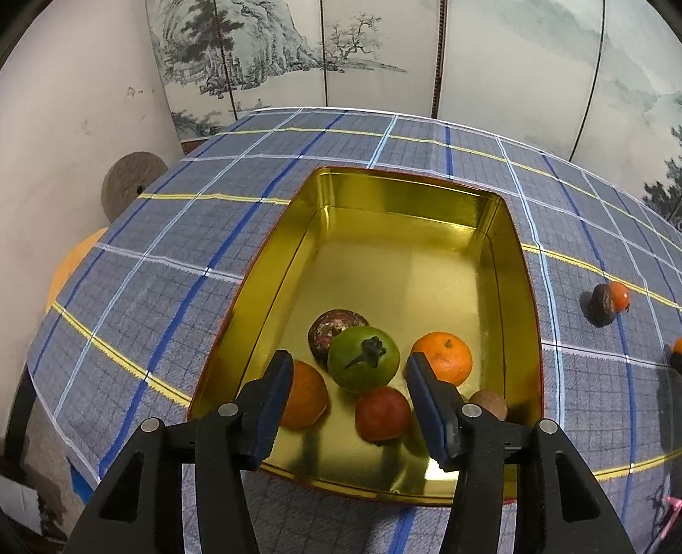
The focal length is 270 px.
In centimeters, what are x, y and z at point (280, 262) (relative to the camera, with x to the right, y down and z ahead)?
(-4.6, -1.1, 20.5)

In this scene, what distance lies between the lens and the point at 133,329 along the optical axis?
0.634ft

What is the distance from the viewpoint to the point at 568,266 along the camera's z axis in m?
0.217

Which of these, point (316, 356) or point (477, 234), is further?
point (477, 234)

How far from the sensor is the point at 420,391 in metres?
0.091

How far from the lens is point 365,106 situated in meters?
0.876

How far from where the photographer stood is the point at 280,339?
0.185 m

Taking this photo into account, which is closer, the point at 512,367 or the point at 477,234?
the point at 512,367

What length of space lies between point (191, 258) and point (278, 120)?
1.268 ft

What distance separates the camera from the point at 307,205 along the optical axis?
232mm

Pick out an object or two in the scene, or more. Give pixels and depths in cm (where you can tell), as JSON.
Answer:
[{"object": "gold tin", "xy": [392, 193], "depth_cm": 24.5}, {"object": "orange fruit", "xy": [305, 401], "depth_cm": 13.2}, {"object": "small brown fruit", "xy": [490, 403]}]

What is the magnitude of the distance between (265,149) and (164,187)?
172 mm

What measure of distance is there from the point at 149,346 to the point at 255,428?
7.03 inches

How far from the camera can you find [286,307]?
7.91 inches

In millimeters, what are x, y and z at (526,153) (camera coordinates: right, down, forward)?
(348, -238, 392)

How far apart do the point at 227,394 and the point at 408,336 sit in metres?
0.126

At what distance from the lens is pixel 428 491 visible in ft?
0.381
